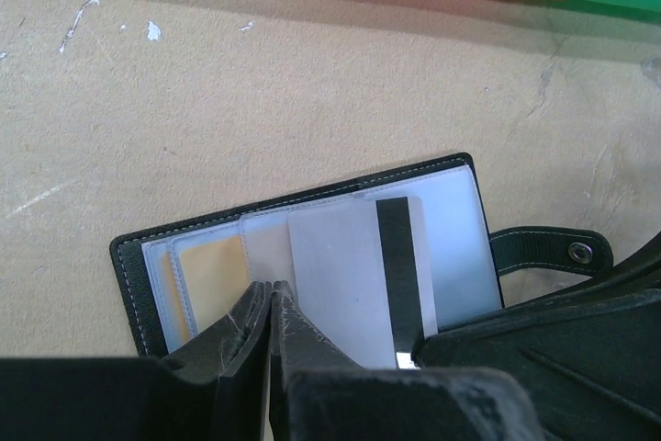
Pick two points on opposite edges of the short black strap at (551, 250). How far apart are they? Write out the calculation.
Actual span ≈ 1.9 cm
Edge pixels: (551, 227), (551, 268)
Span in the image = 268 − 227 = 41 px
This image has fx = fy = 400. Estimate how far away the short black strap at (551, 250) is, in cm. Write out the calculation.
Depth = focal length × actual span ÷ span in the image = 400 × 1.9 ÷ 41 = 18.5 cm
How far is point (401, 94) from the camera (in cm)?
17.8
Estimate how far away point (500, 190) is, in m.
0.191
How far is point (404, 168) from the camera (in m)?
0.173
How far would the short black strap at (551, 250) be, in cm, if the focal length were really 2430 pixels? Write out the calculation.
Depth = focal length × actual span ÷ span in the image = 2430 × 1.9 ÷ 41 = 112.6 cm
